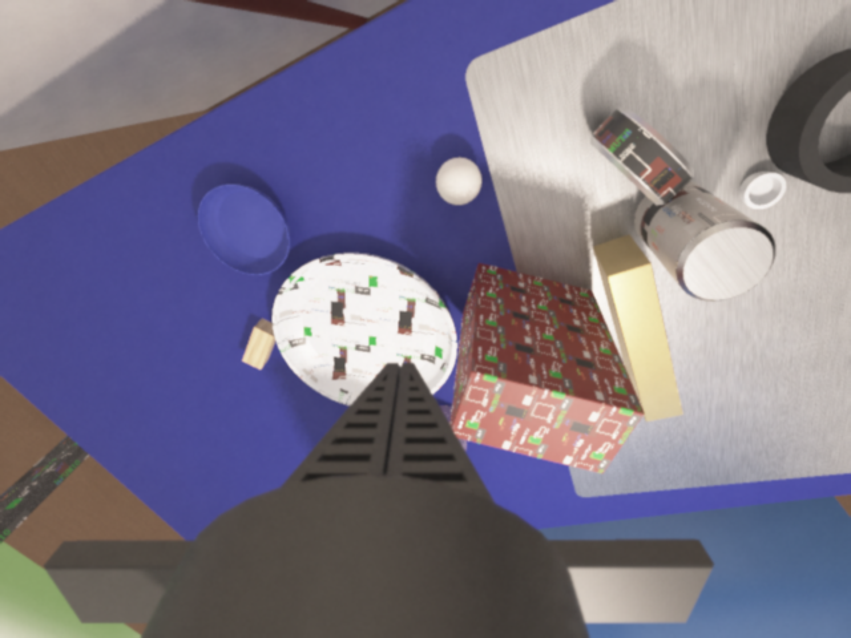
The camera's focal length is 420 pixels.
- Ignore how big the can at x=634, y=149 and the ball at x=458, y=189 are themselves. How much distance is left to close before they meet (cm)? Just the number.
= 9.8
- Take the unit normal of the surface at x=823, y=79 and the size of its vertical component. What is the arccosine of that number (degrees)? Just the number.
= 90
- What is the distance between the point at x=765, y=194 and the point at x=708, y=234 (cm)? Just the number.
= 15.3
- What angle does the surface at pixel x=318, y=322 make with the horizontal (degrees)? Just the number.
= 0
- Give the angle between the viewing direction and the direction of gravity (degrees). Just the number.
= 33
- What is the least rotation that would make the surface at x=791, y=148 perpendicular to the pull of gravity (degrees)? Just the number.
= 90
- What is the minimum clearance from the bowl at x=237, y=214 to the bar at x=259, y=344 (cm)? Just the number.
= 7.9
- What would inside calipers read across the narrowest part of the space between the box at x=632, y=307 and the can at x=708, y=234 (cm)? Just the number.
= 0.6
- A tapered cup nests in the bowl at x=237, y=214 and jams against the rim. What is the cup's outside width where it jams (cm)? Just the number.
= 10.1
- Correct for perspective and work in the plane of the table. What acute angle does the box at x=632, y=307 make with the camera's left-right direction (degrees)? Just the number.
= 65
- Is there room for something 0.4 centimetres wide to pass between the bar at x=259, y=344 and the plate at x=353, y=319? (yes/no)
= yes
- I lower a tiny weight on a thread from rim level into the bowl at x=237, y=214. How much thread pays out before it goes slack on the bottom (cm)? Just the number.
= 2.0
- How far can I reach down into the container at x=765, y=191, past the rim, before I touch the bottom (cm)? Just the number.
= 1.2
